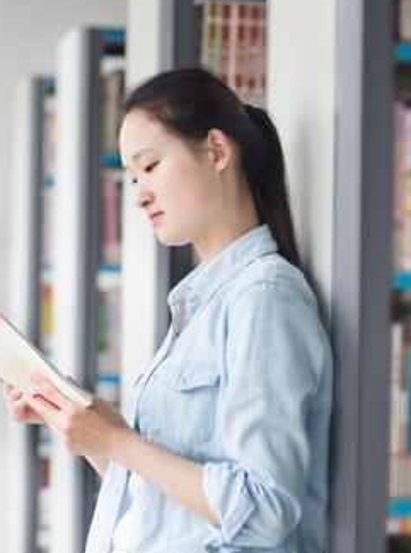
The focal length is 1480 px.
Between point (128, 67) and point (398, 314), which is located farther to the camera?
point (128, 67)

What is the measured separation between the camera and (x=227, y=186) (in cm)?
217

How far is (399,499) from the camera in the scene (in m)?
2.12

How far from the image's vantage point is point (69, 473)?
4.25m

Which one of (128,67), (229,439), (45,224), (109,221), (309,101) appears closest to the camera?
(229,439)

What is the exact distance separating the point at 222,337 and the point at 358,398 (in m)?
0.21

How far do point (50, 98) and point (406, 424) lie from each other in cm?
373

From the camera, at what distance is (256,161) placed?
2.21m

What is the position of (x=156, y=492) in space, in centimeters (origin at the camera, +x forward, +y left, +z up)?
(204, 7, -30)

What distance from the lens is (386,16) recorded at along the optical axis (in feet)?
6.84

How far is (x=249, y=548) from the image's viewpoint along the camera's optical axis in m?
2.02

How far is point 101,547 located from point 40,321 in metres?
3.63

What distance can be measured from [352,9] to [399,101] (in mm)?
147

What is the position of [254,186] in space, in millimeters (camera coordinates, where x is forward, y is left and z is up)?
(2223, -74, 134)

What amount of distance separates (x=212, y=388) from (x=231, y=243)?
24 centimetres

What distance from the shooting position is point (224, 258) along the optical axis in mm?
2136

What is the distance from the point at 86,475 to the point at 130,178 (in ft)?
6.98

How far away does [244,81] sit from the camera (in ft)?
12.2

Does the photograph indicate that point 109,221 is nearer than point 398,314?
No

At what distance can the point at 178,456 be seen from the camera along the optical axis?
2004 mm

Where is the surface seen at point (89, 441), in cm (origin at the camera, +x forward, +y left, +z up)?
(204, 16, -23)

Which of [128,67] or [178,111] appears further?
[128,67]

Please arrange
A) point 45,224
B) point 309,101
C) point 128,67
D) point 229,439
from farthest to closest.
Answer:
point 45,224
point 128,67
point 309,101
point 229,439
